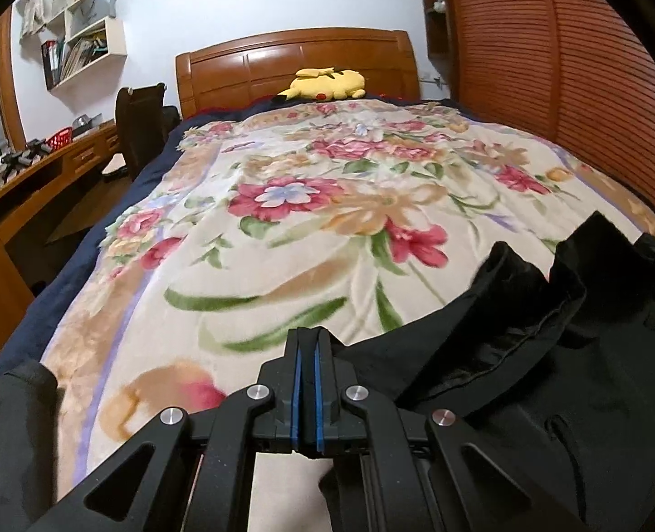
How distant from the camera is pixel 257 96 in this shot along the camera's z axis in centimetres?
136.2

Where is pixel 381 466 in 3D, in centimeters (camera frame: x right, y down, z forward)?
(1.3, 4.3, 4.9)

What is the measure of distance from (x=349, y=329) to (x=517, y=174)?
0.572 meters

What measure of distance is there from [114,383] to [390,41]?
1.963 m

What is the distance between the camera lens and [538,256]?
0.313 metres

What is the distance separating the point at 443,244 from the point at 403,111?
3.566 feet

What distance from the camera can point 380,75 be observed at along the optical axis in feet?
4.567

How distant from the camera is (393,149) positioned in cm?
67.7

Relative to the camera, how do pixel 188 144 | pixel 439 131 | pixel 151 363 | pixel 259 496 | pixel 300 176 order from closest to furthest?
pixel 259 496 → pixel 151 363 → pixel 300 176 → pixel 439 131 → pixel 188 144

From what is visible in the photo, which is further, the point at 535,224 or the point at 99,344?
the point at 535,224

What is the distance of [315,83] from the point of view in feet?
4.092

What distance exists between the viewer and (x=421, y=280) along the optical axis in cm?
30.0

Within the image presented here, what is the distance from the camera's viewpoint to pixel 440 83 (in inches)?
59.40

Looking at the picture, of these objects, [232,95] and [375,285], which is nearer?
[375,285]

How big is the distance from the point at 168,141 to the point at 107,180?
0.375 meters

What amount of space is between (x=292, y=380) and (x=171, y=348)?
0.707ft

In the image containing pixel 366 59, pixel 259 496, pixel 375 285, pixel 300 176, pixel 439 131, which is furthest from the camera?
pixel 366 59

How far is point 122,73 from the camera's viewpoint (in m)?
1.110

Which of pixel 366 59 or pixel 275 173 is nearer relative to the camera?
pixel 275 173

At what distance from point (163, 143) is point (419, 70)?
5.287ft

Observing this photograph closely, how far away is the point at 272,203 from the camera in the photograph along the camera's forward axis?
46.2 cm

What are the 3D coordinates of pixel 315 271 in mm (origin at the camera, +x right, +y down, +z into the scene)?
(-14, 6, 320)

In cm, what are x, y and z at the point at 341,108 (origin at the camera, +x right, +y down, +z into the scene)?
(7.6, -75.1, 119.0)
